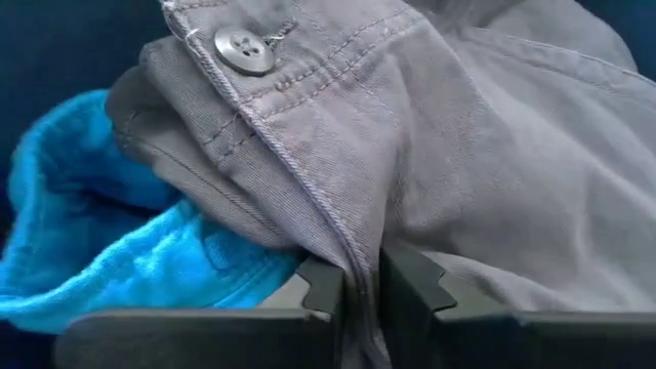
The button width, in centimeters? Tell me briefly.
The width of the button is 1.7 centimeters.
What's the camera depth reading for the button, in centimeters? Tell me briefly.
From where the picture was taken, the button is about 9.3 centimeters away.
